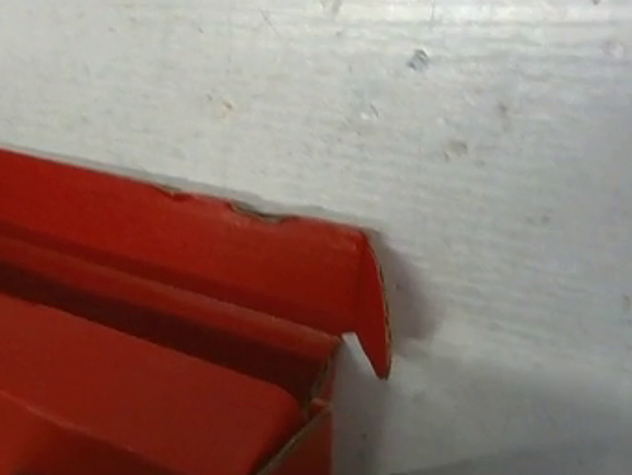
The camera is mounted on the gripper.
**Question:** depth from camera for the spot at pixel (573, 307)
Tell me briefly.
**Answer:** That's 12.8 centimetres.

**Question:** If you stretched a string from the spot at pixel (106, 258) straight to the spot at pixel (139, 13), how long would it be? Tell me briefly.
**Answer:** Looks like 5.4 centimetres.

**Question:** Order the spot at pixel (82, 468) and the spot at pixel (139, 13) by distance to the camera: which is closest? Tell me briefly.
**Answer:** That would be the spot at pixel (82, 468).

**Question:** Measure the straight-line distance from the spot at pixel (540, 284) to the spot at pixel (101, 64). Tell me briefly.
**Answer:** Around 9.8 centimetres, point to point.

**Question:** What's the z-distance of the spot at pixel (101, 64) from the camera? Tell me briefly.
**Answer:** 15.3 centimetres.

**Question:** Which of the spot at pixel (106, 258) and the spot at pixel (540, 284) is at the greater distance from the camera? Tell me briefly.
**Answer:** The spot at pixel (106, 258) is more distant.

**Question:** From the camera, how far is the spot at pixel (34, 325)? Tell me briefly.
**Answer:** About 13.9 centimetres.

